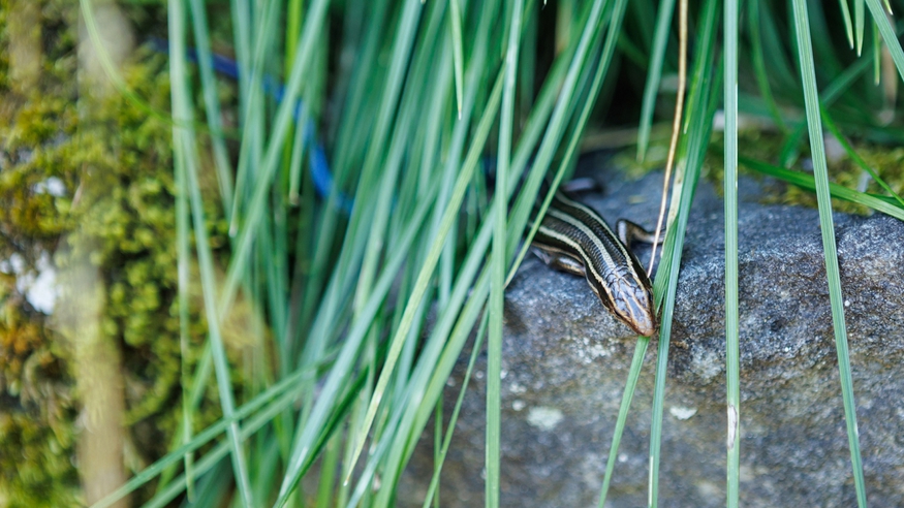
The skink — depth? Around 7.4 inches.
Along the viewing direction, how far away is the blade of grass at (430, 263)? Around 6.4 inches.
